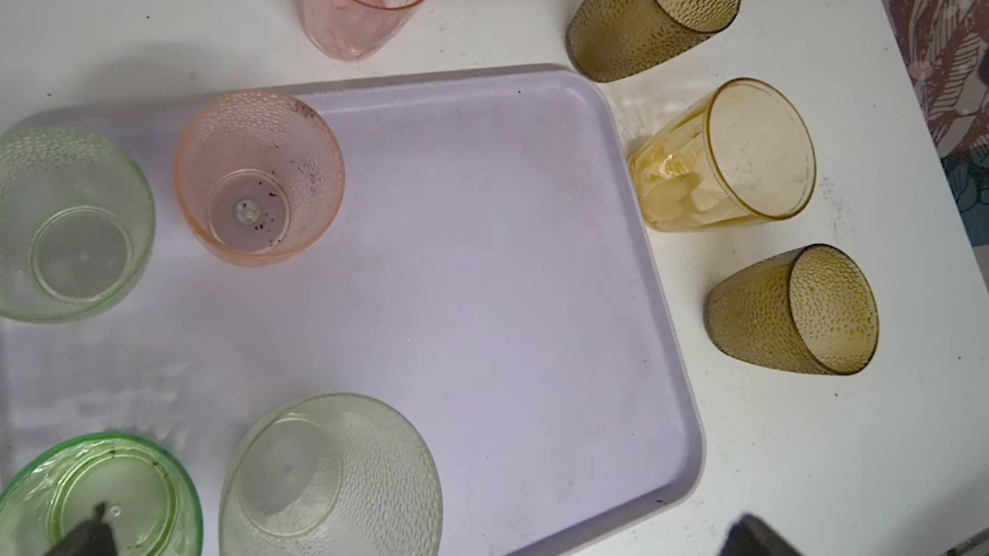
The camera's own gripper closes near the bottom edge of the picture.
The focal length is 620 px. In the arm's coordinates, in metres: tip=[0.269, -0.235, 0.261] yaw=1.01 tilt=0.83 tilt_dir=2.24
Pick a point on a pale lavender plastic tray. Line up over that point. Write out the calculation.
Pale lavender plastic tray: pixel (471, 301)
Going straight down, the gripper lands at: (274, 467)
Error right in the image ≈ 0.129 m
Error up in the image ≈ 0.075 m
Image right, in the arm's axes = (cos(yaw), sin(yaw)) = (cos(1.01), sin(1.01)) = (0.532, 0.847)
Image up, in the arm's axes = (-sin(yaw), cos(yaw)) = (-0.847, 0.532)
Move = error right × image right + error up × image up = 0.129 × (0.532, 0.847) + 0.075 × (-0.847, 0.532) = (0.005, 0.149) m
Target = tip + move = (0.269, -0.235) + (0.005, 0.149) = (0.274, -0.086) m
Length of the move = √(0.005² + 0.149²) = 0.149 m
Already lined up (within 0.02 m)? 0.149 ≥ 0.02, so no
